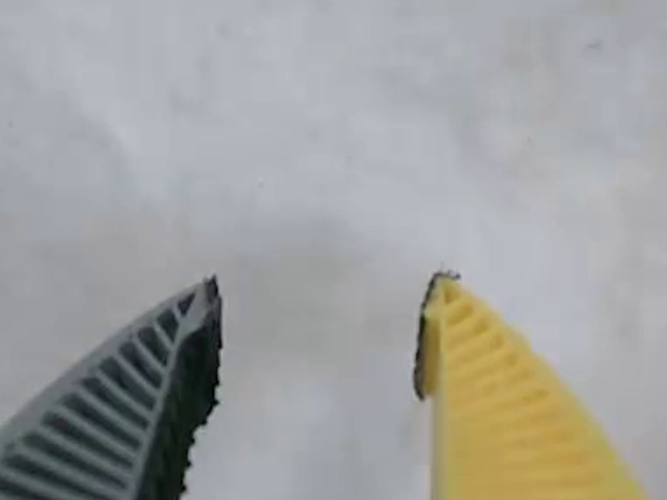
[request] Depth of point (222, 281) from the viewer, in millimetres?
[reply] Maybe 157 mm.
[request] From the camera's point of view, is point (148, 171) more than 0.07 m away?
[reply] yes
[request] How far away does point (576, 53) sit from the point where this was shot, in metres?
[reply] That's 0.143 m.
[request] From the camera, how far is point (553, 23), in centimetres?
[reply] Its depth is about 14.3 cm.
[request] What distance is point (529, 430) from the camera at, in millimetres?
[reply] That's 99 mm.
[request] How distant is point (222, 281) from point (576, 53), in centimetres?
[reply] Somewhere around 7.9 cm.
